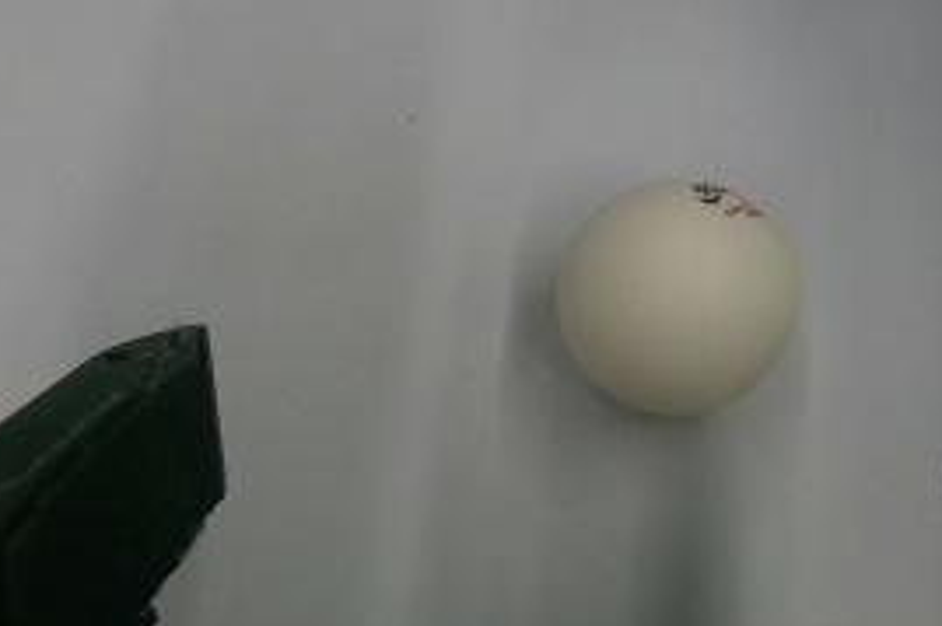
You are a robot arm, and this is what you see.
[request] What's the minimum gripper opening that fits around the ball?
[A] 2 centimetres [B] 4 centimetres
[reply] B
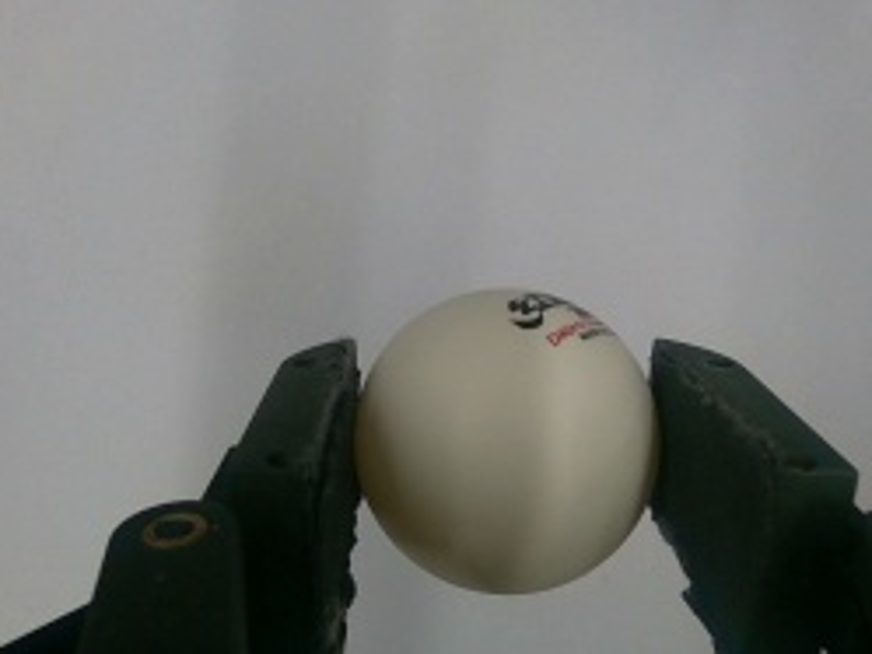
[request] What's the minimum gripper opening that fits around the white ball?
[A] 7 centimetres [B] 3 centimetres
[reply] B
